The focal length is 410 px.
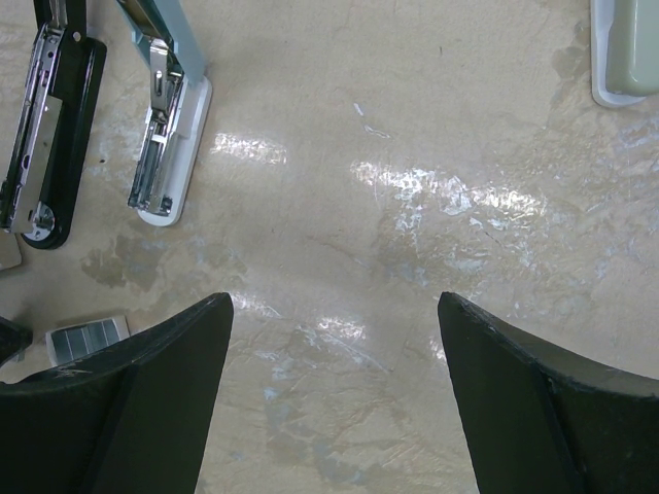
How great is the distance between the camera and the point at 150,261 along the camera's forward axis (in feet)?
0.938

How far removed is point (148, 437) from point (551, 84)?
0.273 meters

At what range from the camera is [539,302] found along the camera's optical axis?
0.254 meters

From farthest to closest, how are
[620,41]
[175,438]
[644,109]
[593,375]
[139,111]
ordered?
1. [139,111]
2. [644,109]
3. [620,41]
4. [175,438]
5. [593,375]

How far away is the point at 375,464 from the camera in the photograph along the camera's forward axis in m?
0.275

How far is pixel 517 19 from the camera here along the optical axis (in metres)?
0.244

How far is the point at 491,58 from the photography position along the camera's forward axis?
24.8cm

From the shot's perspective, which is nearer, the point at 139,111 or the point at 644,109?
the point at 644,109

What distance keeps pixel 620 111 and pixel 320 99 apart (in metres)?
0.183

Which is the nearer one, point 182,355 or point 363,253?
point 182,355

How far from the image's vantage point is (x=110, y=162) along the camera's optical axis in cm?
28.5

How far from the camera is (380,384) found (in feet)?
0.888

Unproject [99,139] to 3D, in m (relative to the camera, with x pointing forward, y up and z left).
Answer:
(0.285, 0.081, 0.169)

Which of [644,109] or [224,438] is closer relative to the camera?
[644,109]

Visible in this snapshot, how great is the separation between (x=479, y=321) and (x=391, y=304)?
15.7 centimetres

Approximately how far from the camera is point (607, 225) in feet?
0.806

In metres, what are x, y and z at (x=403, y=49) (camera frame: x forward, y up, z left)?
(0.254, 0.129, -0.041)

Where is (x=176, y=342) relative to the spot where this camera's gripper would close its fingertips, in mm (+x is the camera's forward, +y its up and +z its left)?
(-51, -4, 38)

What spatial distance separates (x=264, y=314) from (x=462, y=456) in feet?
0.536

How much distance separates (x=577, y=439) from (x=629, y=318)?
23.3 cm

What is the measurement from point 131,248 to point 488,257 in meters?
0.245

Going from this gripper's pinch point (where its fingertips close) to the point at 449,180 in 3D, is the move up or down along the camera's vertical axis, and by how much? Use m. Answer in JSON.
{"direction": "up", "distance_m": 0.064}

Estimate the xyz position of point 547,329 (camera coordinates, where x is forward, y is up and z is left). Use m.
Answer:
(0.254, -0.048, -0.133)

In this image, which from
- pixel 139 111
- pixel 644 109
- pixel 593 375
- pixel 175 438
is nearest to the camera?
pixel 593 375

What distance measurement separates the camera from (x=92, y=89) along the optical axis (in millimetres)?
277

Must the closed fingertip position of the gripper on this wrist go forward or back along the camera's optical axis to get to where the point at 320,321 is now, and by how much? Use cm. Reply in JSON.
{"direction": "forward", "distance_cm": 12.4}

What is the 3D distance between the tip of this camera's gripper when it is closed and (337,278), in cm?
12.0
